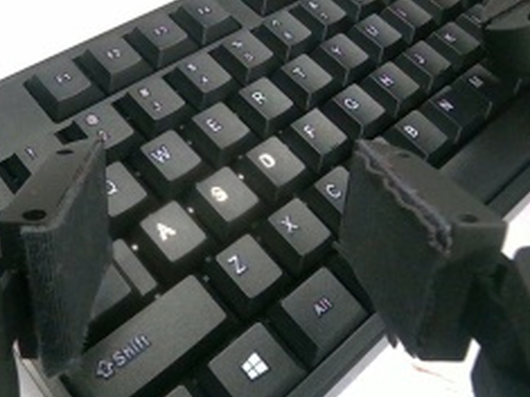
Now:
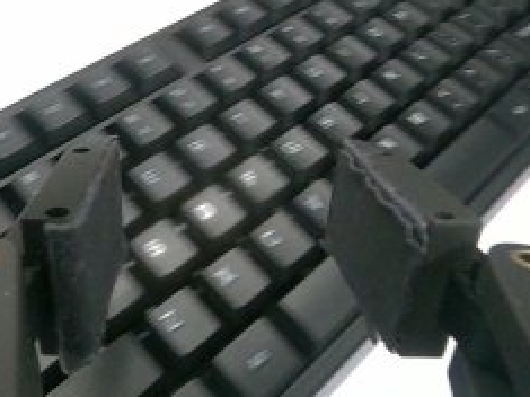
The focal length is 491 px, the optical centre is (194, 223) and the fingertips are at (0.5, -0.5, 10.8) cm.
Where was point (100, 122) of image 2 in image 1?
[158, 71]
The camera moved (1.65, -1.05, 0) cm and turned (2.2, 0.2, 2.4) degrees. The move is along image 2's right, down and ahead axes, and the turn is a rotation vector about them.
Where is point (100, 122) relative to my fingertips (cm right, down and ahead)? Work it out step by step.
Match in image 1: (158, 71)
Lens distortion: small
With the camera's turn undone = (158, 71) rotated by (-2.2, -0.2, -2.4) degrees = (151, 93)
Disparity in x = 151 - 100 = 51 px
Pixels from centre = 151 - 194 = -43 px
Depth = (focal length · move right - pixels from centre · move ahead) / disparity = (491 · 1.65 - (-43) · 0) / 51 = (810.15 - 0) / 51 = 810.15 / 51 = 15.9 cm
Right of the camera = (x - centre x) · depth / focal length = (100 - 194) · 15.9 / 491 = -3.0 cm
Down from the camera = (y - centre y) · depth / focal length = (122 - 223) · 15.9 / 491 = -3.3 cm
From the fingertips = (right, down, depth) - fingertips = (-3.0, -3.3, 15.9) - (0.5, -0.5, 10.8) = (-3.5, -2.8, 5.1) cm
Would the fingertips close on that exact spot? no
